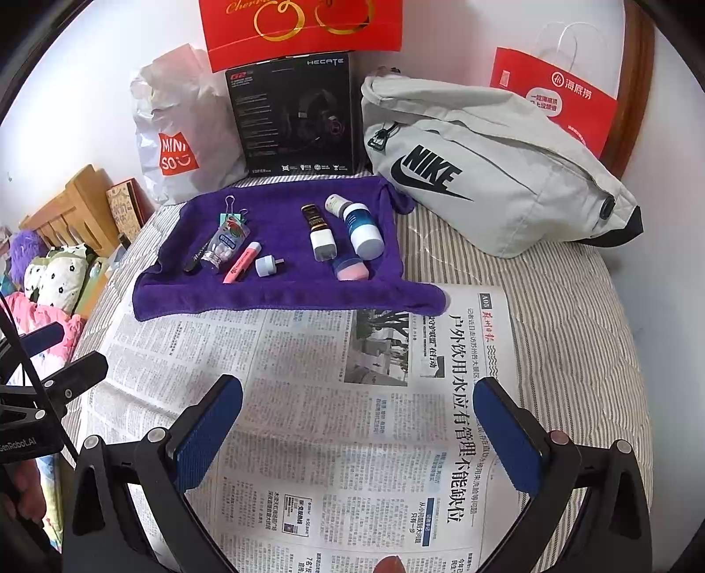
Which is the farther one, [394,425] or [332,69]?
[332,69]

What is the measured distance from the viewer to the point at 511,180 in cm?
25.2

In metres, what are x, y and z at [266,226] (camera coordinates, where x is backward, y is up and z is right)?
(-0.377, 0.109, -0.136)

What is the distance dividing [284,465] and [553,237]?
406 millimetres

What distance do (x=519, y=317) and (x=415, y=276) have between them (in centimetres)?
13.9

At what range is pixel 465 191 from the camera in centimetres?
30.2

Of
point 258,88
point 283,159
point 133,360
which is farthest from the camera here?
point 283,159

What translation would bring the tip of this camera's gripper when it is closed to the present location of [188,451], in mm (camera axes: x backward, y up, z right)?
(69, -9, -52)

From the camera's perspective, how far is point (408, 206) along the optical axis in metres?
0.396

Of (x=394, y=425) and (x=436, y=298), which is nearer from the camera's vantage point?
(x=394, y=425)

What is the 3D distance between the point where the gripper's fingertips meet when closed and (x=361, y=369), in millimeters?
132

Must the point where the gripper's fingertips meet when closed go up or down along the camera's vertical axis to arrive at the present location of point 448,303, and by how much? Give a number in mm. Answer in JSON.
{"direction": "up", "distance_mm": 32}

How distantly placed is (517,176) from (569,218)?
8.1 centimetres

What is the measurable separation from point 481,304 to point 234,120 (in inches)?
20.08

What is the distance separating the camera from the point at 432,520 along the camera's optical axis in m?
0.169

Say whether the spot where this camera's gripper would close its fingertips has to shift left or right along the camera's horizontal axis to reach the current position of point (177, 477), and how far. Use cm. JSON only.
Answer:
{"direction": "left", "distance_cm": 5.2}

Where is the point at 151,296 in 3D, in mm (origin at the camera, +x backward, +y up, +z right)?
(-279, 5, -271)

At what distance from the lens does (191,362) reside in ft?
0.862

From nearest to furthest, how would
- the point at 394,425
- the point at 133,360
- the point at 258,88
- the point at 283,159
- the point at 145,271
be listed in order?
the point at 394,425, the point at 133,360, the point at 145,271, the point at 258,88, the point at 283,159

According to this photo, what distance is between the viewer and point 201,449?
67mm

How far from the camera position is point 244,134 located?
0.397 m

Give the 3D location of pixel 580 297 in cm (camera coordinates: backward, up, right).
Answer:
(-29.7, 0.4, 32.6)

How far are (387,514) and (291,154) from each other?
0.537 m

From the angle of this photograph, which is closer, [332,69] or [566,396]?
[566,396]

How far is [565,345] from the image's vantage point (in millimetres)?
257

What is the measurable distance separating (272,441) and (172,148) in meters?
0.474

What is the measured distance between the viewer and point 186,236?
36.5 cm
